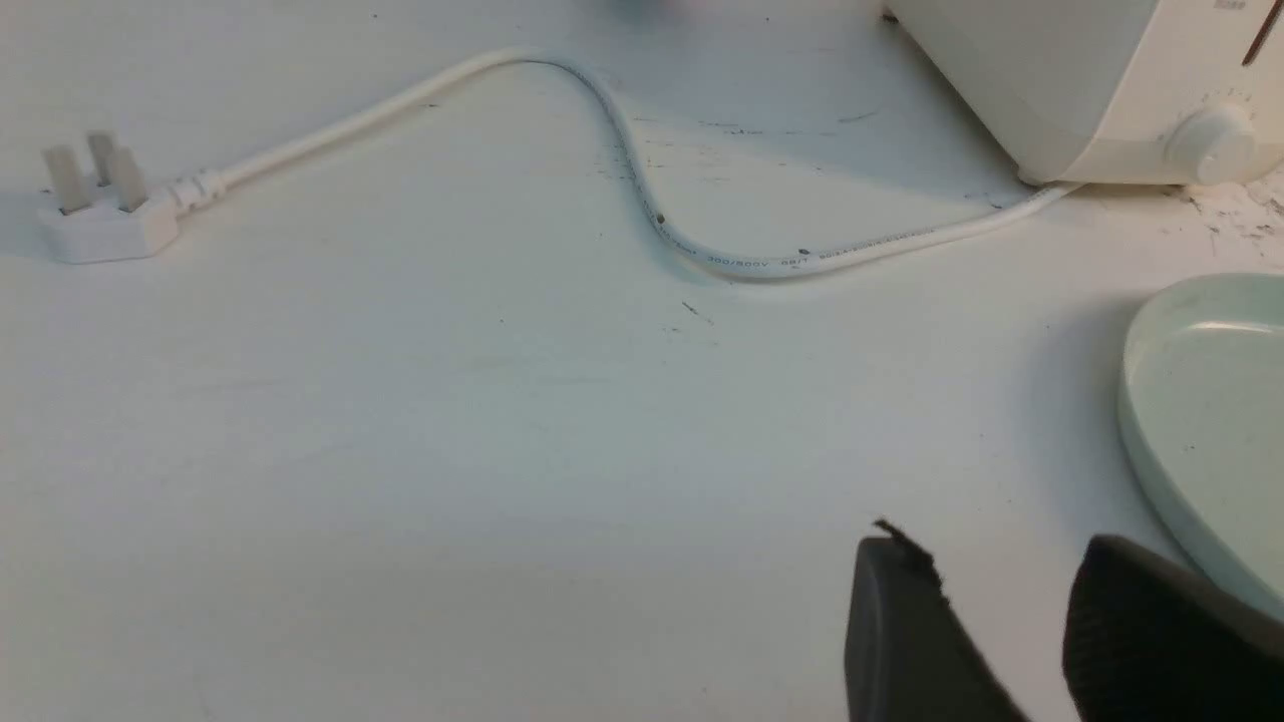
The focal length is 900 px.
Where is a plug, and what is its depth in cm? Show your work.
Position in the image: (113, 222)
Edges: (126, 147), (136, 257)
Size in the image = √((136 - 126)² + (257 - 147)²) = 110 px
True size ≈ 3.5 cm
Depth = focal length · true size / size in the image = 900 · 3.5 / 110 = 28.6 cm
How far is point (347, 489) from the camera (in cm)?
24.8
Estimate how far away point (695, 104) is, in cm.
42.3
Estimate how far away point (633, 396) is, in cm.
28.7
